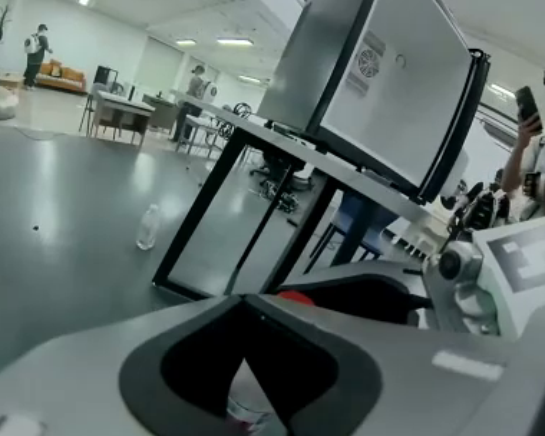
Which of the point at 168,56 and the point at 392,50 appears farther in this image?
the point at 168,56

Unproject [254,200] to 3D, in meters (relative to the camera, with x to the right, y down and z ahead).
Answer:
(-0.205, -0.206, 2.493)

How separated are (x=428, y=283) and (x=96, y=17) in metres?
7.885

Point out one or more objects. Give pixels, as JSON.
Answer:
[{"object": "clear scrap", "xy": [244, 406]}]

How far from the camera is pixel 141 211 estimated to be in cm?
121.9

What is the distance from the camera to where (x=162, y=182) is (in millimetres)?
1718

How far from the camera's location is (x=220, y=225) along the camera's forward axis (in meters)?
1.642

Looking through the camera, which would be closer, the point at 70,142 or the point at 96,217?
the point at 96,217

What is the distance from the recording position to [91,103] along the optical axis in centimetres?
221.5

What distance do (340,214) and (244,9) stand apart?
3669 millimetres

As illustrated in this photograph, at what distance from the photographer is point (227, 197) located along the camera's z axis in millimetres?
2196

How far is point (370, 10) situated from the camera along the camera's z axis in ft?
0.925

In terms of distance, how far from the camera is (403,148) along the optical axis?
0.594 m

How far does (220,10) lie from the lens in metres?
2.803

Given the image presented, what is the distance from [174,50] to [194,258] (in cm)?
687.6

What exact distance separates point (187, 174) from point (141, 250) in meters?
1.372

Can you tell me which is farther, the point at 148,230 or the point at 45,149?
the point at 45,149

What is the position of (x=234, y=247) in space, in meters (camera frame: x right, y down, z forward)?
(-0.258, 0.205, 1.480)
